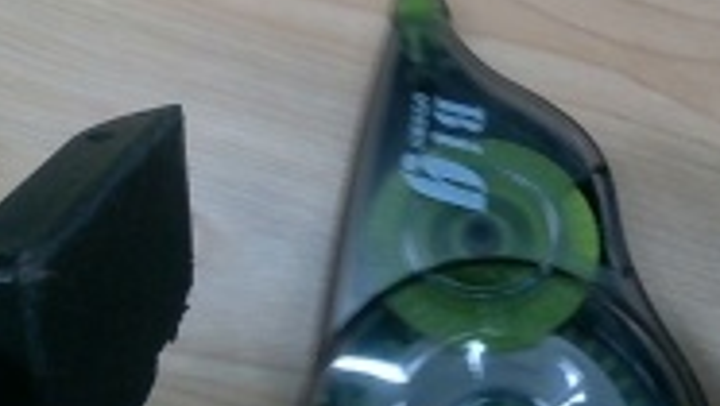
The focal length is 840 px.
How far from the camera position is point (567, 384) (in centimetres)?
10.0

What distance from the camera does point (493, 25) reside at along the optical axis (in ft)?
0.477

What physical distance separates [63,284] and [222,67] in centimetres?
8.1

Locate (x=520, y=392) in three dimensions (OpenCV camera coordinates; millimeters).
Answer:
(19, 22, 101)

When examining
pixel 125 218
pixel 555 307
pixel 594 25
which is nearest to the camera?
pixel 125 218

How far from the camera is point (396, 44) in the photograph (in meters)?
0.130

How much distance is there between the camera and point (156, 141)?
0.290ft

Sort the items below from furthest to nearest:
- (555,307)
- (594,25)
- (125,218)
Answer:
(594,25) → (555,307) → (125,218)

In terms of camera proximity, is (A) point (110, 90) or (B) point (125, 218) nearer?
(B) point (125, 218)

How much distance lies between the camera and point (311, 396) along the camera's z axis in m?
0.107

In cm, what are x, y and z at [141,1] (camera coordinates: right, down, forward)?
(-4.0, -3.7, 15.4)

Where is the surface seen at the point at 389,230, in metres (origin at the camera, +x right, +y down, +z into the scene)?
(0.004, 0.003, 0.114)

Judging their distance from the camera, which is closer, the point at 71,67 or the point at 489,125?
the point at 489,125

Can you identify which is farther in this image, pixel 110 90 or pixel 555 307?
pixel 110 90

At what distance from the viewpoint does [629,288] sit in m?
0.106

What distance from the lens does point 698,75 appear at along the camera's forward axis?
0.449 ft

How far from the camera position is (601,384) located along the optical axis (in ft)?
0.328

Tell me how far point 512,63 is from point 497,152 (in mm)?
31

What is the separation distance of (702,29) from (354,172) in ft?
0.223

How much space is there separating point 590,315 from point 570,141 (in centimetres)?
2.6

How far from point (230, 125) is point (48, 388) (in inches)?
3.00

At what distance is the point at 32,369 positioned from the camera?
6.7cm
